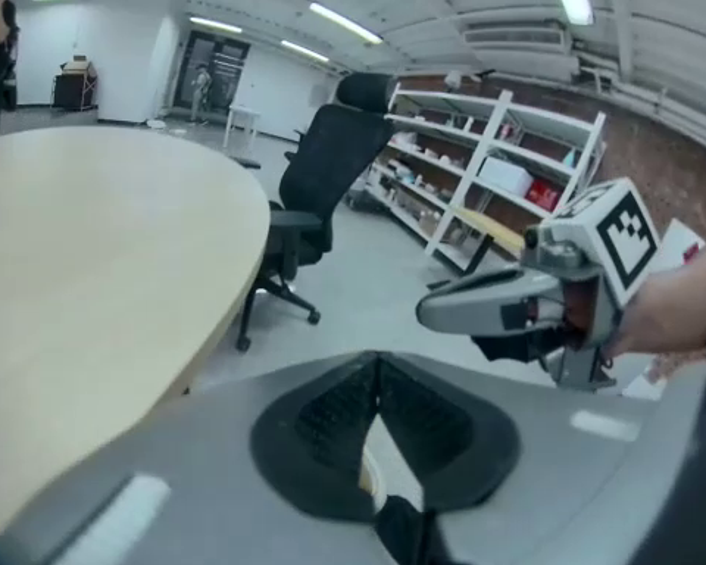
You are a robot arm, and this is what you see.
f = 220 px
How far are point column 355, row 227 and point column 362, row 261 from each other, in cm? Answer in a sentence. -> The actual distance between point column 355, row 227 and point column 362, row 261 is close to 67.7 cm.
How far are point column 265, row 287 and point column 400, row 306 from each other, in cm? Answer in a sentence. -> The actual distance between point column 265, row 287 and point column 400, row 306 is close to 85.9 cm.
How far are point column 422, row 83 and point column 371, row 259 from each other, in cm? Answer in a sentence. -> The actual distance between point column 422, row 83 and point column 371, row 259 is close to 357.3 cm.
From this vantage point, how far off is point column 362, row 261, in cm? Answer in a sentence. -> Looking through the camera, point column 362, row 261 is about 176.3 cm away.
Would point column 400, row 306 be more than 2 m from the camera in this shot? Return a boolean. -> False
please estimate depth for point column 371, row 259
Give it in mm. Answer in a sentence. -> Point column 371, row 259 appears at a camera distance of 1843 mm.
